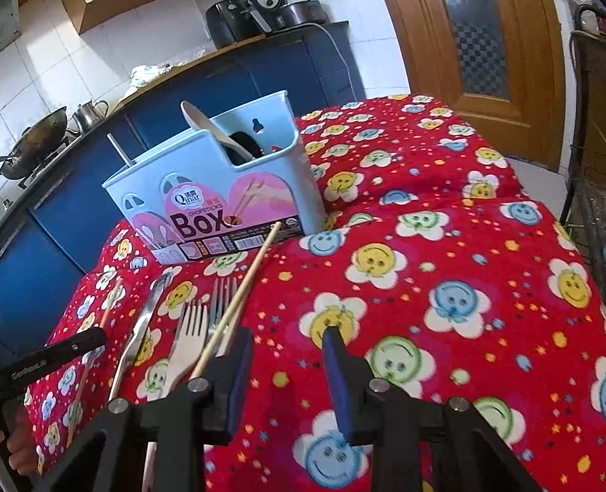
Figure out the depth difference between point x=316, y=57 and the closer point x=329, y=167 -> 77.8 cm
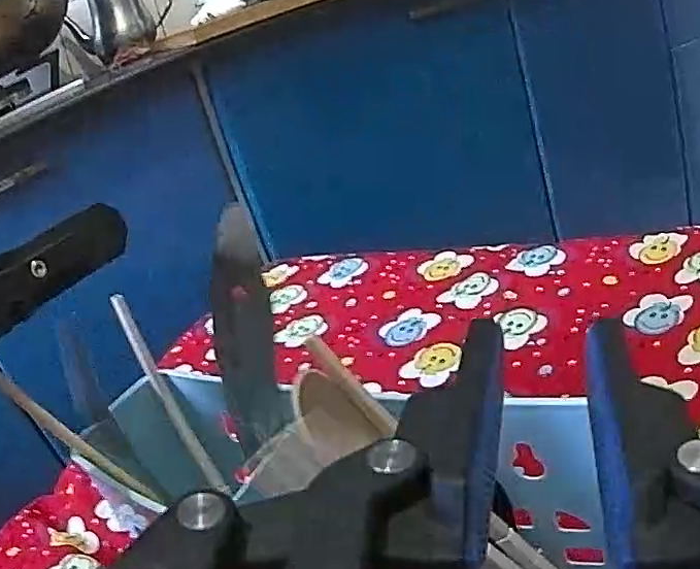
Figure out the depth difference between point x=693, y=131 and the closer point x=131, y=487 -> 93.6 cm
